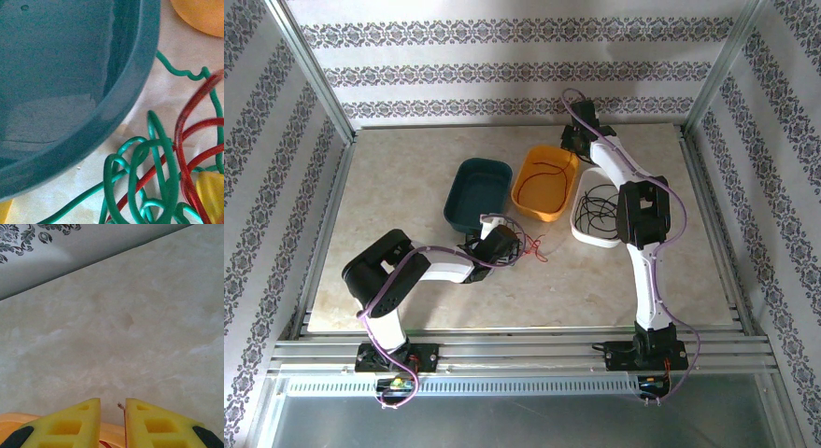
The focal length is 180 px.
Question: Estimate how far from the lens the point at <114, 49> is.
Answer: Depth: 11.2cm.

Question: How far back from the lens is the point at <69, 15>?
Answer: The point at <69, 15> sits about 12.6cm away.

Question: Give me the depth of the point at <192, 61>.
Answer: 12.3cm.

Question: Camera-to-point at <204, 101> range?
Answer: Somewhere near 11.3cm.

